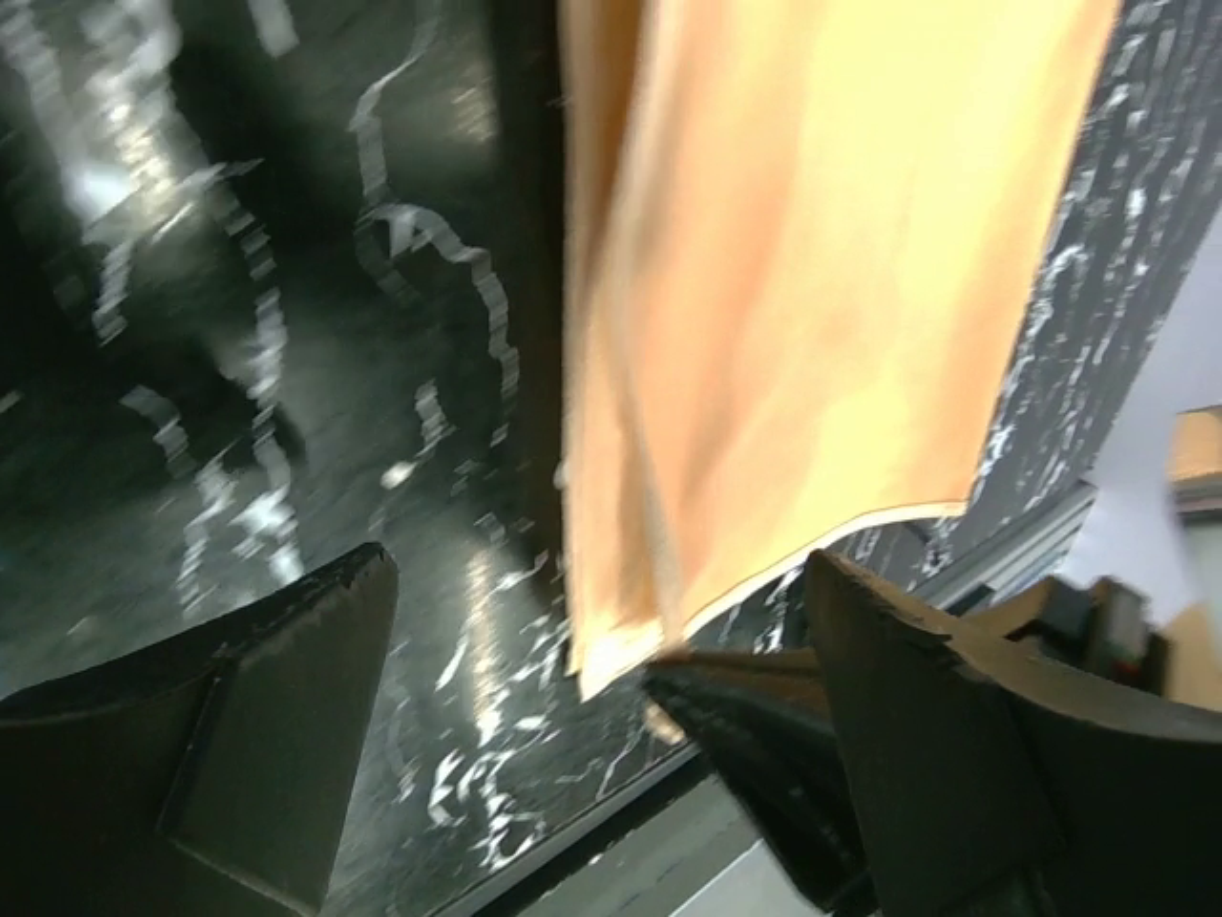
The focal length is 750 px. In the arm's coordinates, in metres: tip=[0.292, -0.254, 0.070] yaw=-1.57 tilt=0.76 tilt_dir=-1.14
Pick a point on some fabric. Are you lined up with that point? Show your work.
Fabric: at (816, 182)
Where the gripper would land if it went straight down: (454, 445)
Offset right in the picture ≈ 0.128 m
Offset up in the picture ≈ 0.047 m
Picture right, in the arm's axes = (cos(yaw), sin(yaw)) = (cos(-1.57), sin(-1.57)) = (0.001, -1.000)
Picture up, in the arm's axes = (-sin(yaw), cos(yaw)) = (1.000, 0.001)
Move = offset right * picture right + offset up * picture up = 0.128 * (0.001, -1.000) + 0.047 * (1.000, 0.001) = (0.047, -0.128) m
Target = tip + move = (0.292, -0.254) + (0.047, -0.128) = (0.339, -0.382) m
Distance to move = sqrt(0.047^2 + (-0.128)^2) = 0.136 m
Lined up (within 0.02 m)? 0.136 >= 0.02, so no
